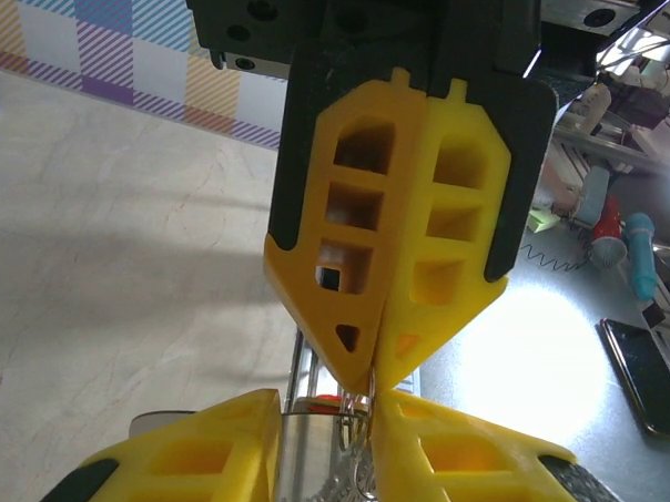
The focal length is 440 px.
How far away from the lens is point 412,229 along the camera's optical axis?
0.278 feet

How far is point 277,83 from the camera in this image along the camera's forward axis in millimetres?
703

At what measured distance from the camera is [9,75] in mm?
629

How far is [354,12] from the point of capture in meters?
0.083

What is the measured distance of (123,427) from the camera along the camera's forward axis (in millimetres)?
351

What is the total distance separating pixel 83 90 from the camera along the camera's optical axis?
0.733m

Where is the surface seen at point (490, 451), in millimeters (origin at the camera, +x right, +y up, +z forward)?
(24, -32, 69)

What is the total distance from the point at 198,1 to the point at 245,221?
480mm

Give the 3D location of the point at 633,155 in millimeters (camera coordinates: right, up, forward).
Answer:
(743, 237, 1093)

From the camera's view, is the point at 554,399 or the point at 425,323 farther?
the point at 554,399

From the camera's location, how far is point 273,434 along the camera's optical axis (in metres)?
0.083

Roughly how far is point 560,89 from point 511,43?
0.146 feet

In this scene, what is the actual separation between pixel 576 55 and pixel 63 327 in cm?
43.8

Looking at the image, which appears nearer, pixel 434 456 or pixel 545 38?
pixel 434 456

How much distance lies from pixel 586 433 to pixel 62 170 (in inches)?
27.18

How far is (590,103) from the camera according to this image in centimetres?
108.0

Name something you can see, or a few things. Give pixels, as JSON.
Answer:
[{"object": "red key", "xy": [326, 398]}]

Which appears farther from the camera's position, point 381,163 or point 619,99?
point 619,99
